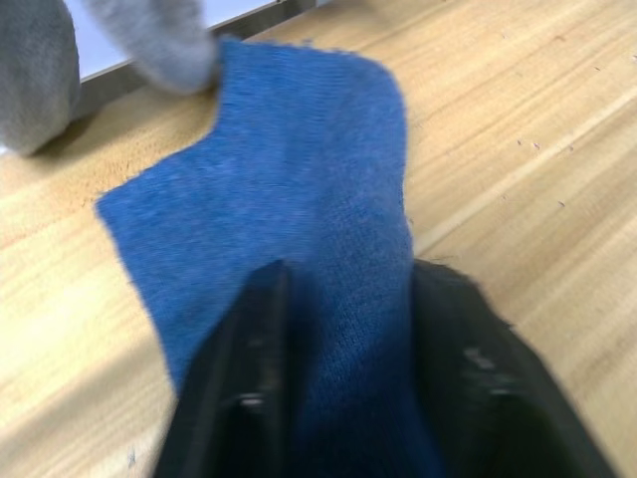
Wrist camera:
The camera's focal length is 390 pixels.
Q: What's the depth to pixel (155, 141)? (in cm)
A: I'd say 13.0 centimetres.
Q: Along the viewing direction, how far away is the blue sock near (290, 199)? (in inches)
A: Its depth is about 4.1 inches.
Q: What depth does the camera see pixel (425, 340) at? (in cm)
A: About 7.4 centimetres.
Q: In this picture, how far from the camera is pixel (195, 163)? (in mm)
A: It's 112 millimetres away.
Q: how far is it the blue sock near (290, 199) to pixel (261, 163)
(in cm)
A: ~1.6 centimetres
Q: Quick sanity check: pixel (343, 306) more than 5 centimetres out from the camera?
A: yes
